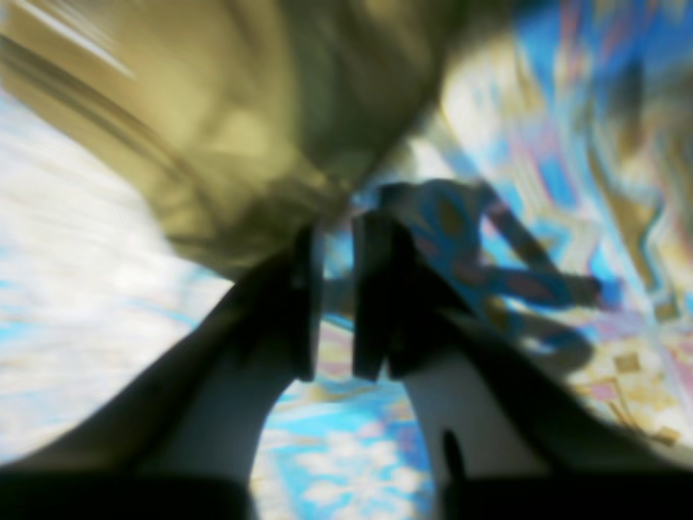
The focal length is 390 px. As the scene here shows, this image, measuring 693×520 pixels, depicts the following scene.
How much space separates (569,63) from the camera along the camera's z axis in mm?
135

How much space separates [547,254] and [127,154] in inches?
7.80

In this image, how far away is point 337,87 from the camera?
16.0 cm

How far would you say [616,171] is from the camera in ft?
0.454

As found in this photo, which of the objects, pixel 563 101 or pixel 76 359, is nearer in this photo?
pixel 563 101

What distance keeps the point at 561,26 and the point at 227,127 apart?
135mm

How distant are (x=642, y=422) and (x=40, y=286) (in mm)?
315

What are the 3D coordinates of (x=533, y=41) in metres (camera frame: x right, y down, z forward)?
(0.066, -0.077, 0.137)

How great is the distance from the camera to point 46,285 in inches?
9.10

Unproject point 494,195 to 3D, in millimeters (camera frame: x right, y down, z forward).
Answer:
(58, -25, 152)

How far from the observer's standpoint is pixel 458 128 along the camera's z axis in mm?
150

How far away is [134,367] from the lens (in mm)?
224

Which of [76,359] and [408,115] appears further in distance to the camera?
[76,359]

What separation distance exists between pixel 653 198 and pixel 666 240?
16 mm

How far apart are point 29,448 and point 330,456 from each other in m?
0.223

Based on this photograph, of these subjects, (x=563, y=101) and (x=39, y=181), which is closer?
(x=563, y=101)

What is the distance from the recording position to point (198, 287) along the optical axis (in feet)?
0.650

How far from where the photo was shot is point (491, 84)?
14.4 cm

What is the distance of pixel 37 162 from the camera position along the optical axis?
0.700ft

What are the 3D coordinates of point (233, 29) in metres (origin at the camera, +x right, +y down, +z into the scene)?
(-0.048, -0.098, 0.168)

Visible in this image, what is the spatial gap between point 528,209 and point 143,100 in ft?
0.586
